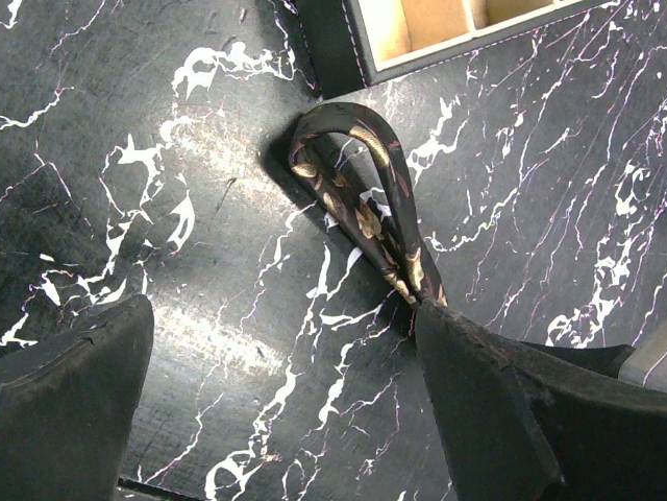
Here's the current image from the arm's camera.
Tell me how much more distant the spot at column 217, row 317 is than the spot at column 56, row 292.
A) 1.9 cm
B) 2.7 cm
C) 1.3 cm
D) 3.9 cm
=> D
Find the depth of the spot at column 319, row 139.
A) 24.9 cm
B) 49.3 cm
C) 97.5 cm
=> A
Quick check: how far is the spot at column 529, row 241 from the spot at column 319, row 139?
A) 9.4 cm
B) 18.0 cm
=> B
